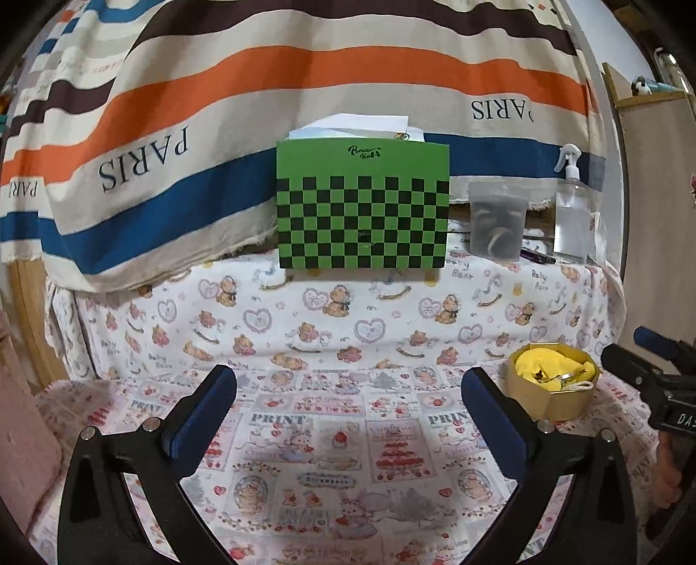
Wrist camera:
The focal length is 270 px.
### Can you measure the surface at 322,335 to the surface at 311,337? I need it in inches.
approximately 0.5 inches

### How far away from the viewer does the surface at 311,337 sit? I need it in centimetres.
approximately 31.0 centimetres

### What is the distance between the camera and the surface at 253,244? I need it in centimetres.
approximately 32.8 centimetres

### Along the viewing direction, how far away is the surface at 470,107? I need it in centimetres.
approximately 32.2 centimetres

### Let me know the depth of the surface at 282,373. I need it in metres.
approximately 0.315 metres

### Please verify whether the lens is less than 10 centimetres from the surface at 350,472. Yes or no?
no

